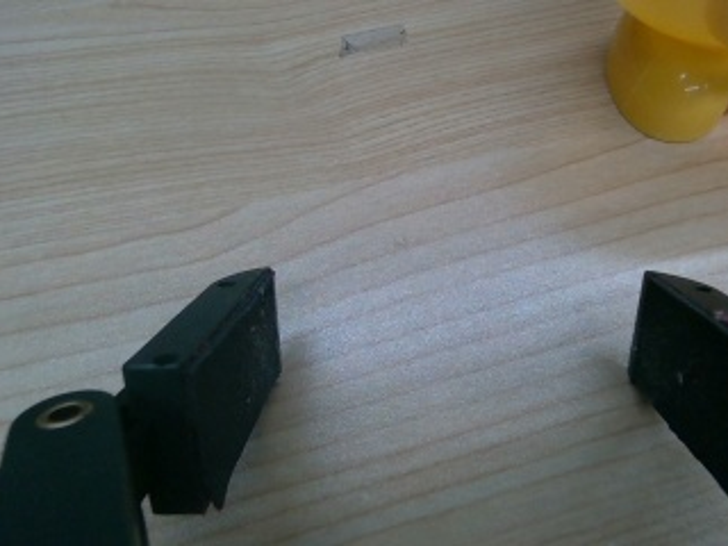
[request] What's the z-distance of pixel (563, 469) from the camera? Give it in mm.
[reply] 91 mm.
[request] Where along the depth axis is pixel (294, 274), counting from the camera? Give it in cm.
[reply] 11.6 cm.
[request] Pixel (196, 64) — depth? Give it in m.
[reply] 0.154 m.
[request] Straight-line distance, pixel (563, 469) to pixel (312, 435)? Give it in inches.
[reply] 1.9 in.
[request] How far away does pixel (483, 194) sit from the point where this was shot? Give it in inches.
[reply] 4.8 in.
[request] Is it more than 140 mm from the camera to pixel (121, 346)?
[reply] No.
